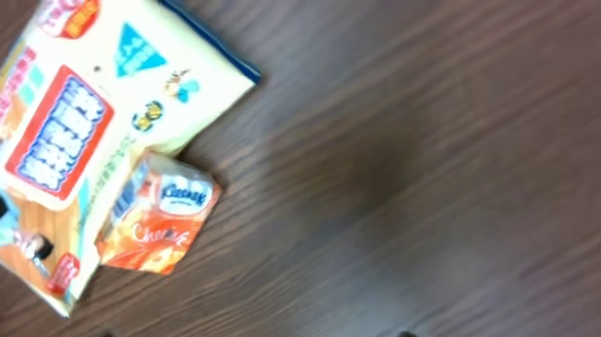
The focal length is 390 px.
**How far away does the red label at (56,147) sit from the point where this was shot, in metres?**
0.245 metres

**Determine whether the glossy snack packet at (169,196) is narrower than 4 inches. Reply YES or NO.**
YES

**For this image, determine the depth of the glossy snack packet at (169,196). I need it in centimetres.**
22.5 centimetres

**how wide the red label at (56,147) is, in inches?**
1.8 inches

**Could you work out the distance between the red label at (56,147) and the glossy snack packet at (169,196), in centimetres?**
8.6 centimetres

